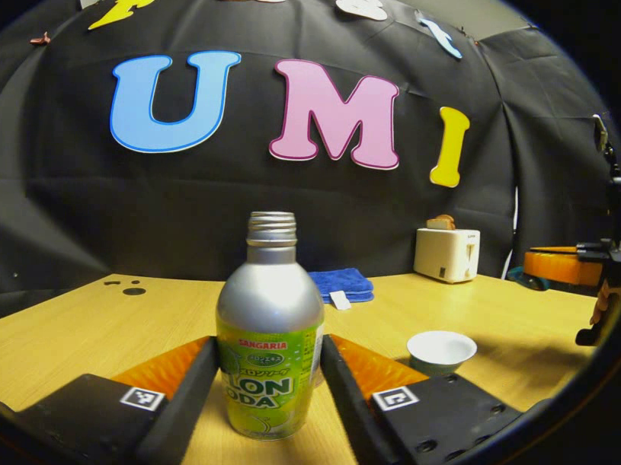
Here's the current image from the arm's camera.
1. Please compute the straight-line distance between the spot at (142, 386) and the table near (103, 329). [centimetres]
29.1 centimeters
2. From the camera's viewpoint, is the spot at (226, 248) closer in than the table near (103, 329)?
no
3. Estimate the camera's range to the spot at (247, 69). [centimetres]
45.0 centimeters
